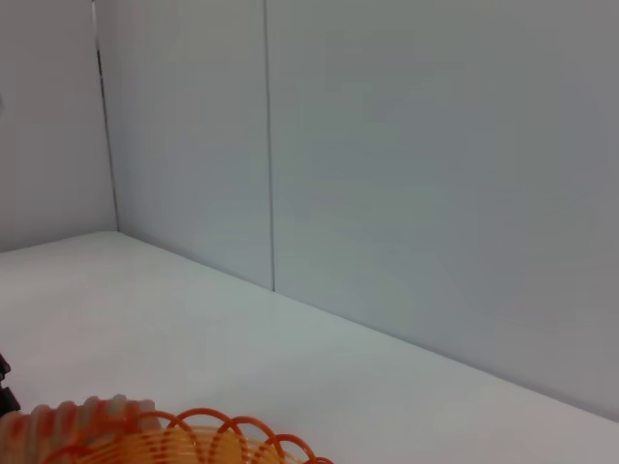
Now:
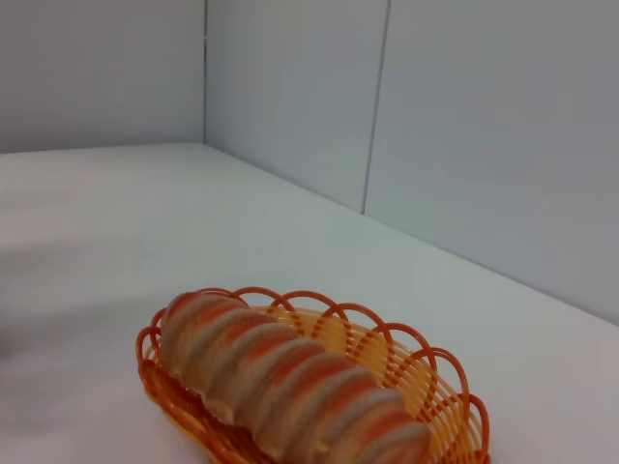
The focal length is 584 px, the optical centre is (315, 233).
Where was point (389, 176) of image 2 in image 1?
[293, 253]
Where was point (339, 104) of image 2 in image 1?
[240, 187]
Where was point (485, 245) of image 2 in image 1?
[386, 313]
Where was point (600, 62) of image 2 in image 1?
[454, 144]
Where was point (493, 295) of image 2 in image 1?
[396, 364]
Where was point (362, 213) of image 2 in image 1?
[273, 290]
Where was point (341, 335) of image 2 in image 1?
[235, 447]
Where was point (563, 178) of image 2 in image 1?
[441, 248]
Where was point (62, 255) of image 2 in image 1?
out of view
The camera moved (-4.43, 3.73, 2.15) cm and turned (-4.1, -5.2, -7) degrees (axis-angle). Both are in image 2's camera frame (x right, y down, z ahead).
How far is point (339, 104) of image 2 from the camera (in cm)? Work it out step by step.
Match in image 1: (240, 187)
Lens distortion: small
Without the rotation = (240, 187) rotated by (4.1, 5.2, 7) degrees = (302, 140)
Parallax in x = 302 - 339 = -37 px
Pixels from centre = 302 - 315 = -13 px
Depth = (focal length · move right - pixels from centre · move ahead) / parallax = (584 · (-4.43) - (-13) · 2.15) / (-37) = (-2587.12 - (-27.95)) / (-37) = -2559.17 / (-37) = 69.2 cm
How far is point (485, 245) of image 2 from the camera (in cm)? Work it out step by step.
Match in image 1: (386, 313)
Lens distortion: small
Without the rotation = (386, 313) rotated by (4.1, 5.2, 7) degrees = (432, 283)
Parallax in x = 432 - 485 = -53 px
Pixels from centre = 432 - 315 = 117 px
Depth = (focal length · move right - pixels from centre · move ahead) / parallax = (584 · (-4.43) - 117 · 2.15) / (-53) = (-2587.12 - 251.55) / (-53) = -2838.67 / (-53) = 53.6 cm
